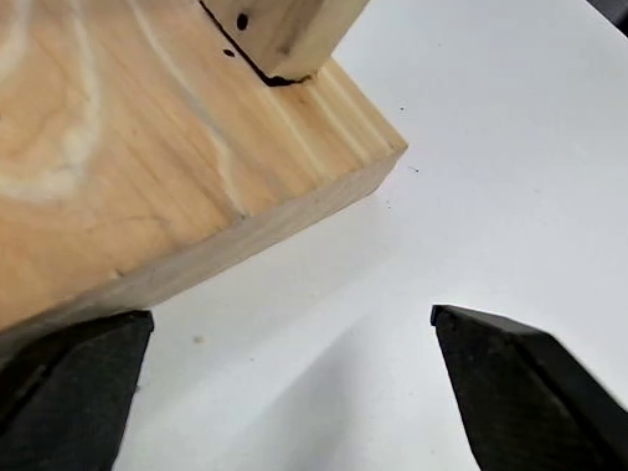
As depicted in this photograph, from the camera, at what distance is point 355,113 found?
15.3cm

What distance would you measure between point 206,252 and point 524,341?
0.07 metres

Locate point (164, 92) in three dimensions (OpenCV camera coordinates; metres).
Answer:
(-0.044, -0.041, 0.114)

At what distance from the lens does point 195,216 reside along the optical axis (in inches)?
3.72

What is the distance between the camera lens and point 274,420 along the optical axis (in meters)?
0.10

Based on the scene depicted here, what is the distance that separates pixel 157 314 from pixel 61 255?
0.04m

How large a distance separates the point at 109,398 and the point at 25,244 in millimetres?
35

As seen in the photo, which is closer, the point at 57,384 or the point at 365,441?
the point at 57,384

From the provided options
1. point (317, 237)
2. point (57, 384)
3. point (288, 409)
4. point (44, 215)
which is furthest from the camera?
point (317, 237)

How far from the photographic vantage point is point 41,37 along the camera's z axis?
10.5 centimetres

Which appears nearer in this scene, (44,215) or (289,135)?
(44,215)

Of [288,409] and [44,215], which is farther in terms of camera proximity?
[288,409]

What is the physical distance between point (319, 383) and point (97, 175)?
0.271 feet

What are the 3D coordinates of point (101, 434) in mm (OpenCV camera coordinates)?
(-41, 38, 68)

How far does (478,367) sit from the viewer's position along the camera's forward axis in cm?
7.7

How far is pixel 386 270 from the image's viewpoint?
0.484ft

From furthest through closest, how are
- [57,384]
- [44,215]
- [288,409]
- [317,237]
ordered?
[317,237]
[288,409]
[44,215]
[57,384]

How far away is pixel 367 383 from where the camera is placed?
117 millimetres

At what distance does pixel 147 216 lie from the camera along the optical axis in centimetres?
8.9

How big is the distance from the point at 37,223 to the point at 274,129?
74 millimetres

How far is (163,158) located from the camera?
10.0cm

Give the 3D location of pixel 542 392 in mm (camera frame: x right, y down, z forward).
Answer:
(37, 25, 59)

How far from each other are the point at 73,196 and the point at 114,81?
4.1 centimetres
